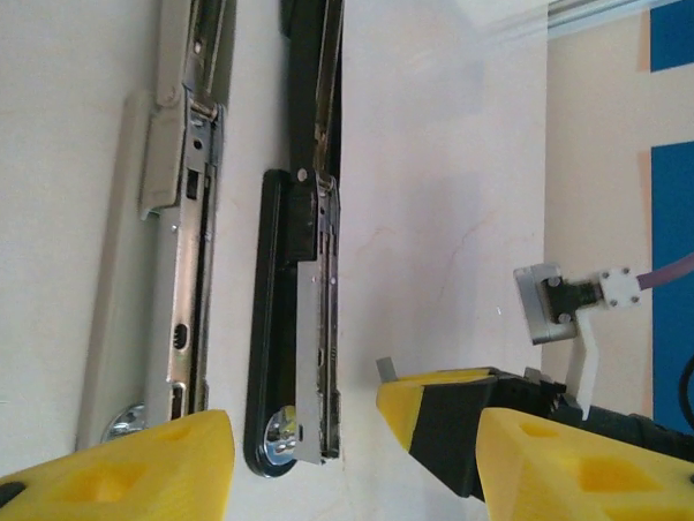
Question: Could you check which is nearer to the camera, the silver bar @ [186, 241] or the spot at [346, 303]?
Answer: the silver bar @ [186, 241]

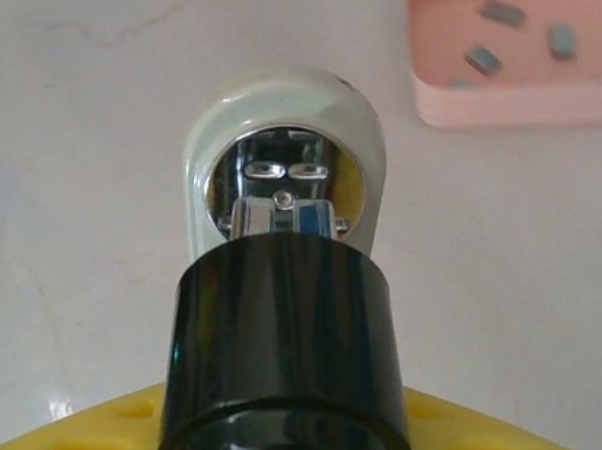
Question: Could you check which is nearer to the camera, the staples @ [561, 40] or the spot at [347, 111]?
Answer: the spot at [347, 111]

